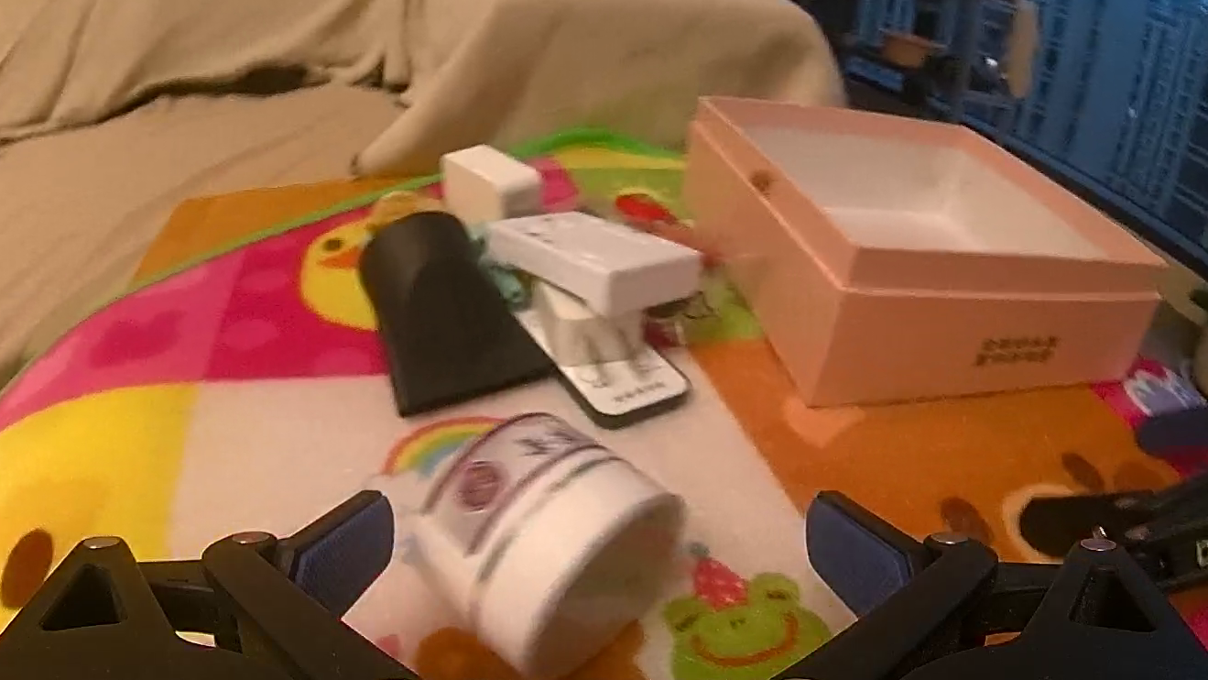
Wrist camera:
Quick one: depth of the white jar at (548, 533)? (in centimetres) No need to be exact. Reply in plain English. The distance between the lens and the white jar at (548, 533) is 13 cm.
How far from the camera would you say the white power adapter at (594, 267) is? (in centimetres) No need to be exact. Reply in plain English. The camera sees the white power adapter at (594, 267) at a depth of 23 cm.
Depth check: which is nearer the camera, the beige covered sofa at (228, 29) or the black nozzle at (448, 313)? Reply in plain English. The beige covered sofa at (228, 29) and the black nozzle at (448, 313) differ in depth, and the closer of them is the black nozzle.
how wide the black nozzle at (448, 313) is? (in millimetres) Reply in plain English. The black nozzle at (448, 313) is roughly 49 mm across.
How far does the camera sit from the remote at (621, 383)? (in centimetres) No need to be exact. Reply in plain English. Seen from the camera, the remote at (621, 383) lies at a depth of 25 cm.
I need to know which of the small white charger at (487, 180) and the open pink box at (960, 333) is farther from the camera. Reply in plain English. Comparing how far the small white charger at (487, 180) and the open pink box at (960, 333) are from the camera, the farther is the small white charger.
